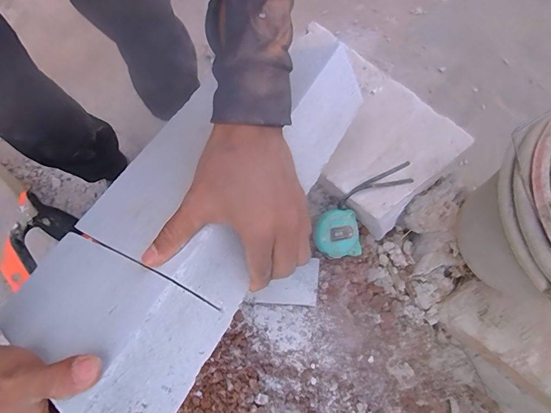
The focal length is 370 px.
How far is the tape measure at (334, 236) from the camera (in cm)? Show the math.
Endpoints: (337, 208), (337, 258)
Actual span ~ 7.1 cm
Apparent span = 258 - 208 = 50 px
Depth = focal length * actual span / apparent span = 370 * 7.1 / 50 = 52.5 cm
